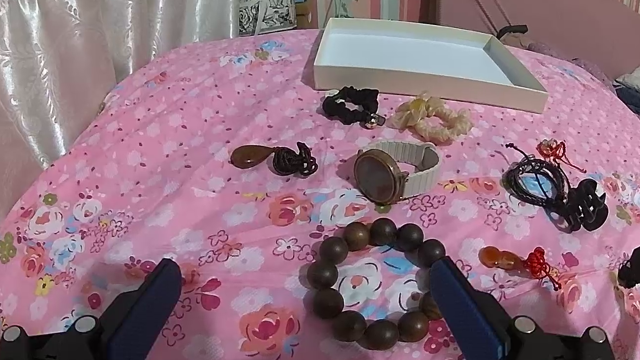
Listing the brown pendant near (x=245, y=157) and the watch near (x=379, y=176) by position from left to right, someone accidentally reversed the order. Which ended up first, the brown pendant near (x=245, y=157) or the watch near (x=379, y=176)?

the watch

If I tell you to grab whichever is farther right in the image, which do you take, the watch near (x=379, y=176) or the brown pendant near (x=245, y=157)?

the watch

